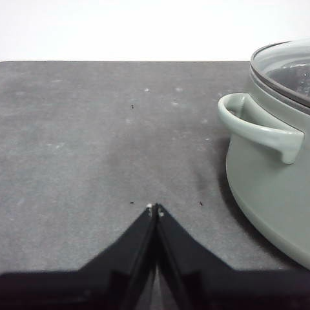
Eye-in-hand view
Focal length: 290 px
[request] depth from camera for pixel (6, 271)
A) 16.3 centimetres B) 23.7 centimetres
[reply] B) 23.7 centimetres
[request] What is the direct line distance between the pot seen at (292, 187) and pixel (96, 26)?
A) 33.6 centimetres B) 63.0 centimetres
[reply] B) 63.0 centimetres
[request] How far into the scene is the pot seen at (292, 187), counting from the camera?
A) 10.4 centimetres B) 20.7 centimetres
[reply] B) 20.7 centimetres
